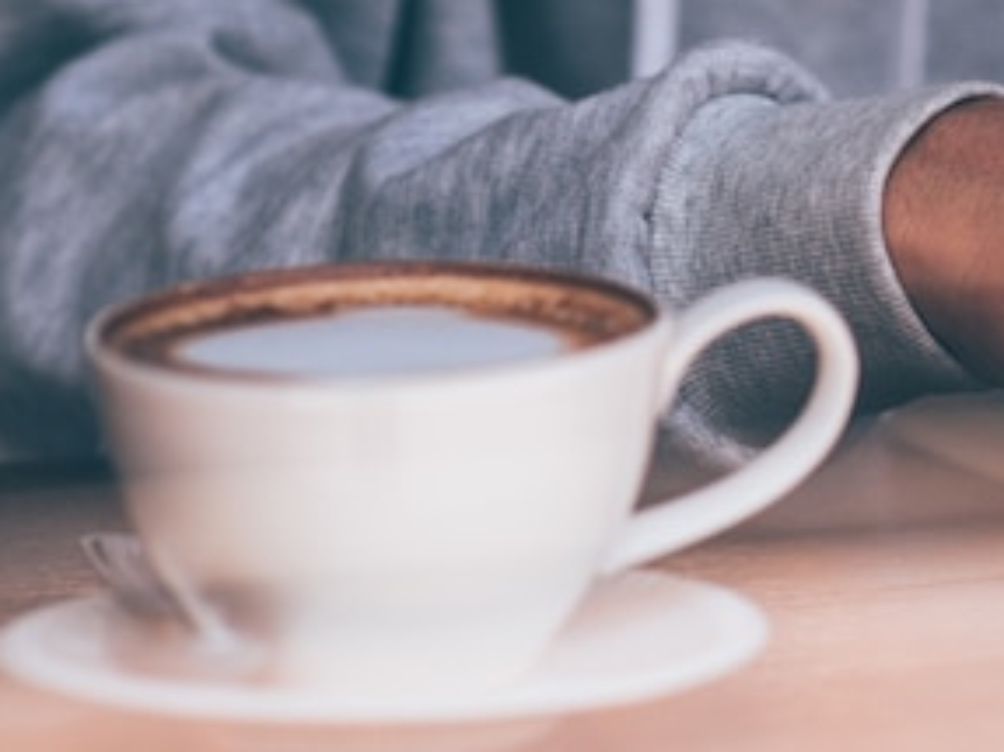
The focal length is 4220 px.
- am i right that the surface at x=984, y=456 is further from camera than the surface at x=474, y=536
(yes/no)
- Yes
- Is it the surface at x=823, y=141 or the cup handle that's closer to the camera? Answer in a sentence.
- The cup handle is in front.
- What distance is there between the cup handle at x=767, y=459 and the white coffee cup at x=421, y=452? Round it. Tell me briefly.
- Just about 8 cm.
- depth of the white coffee cup
Round it. Tell me briefly.
- Estimated at 64 cm.
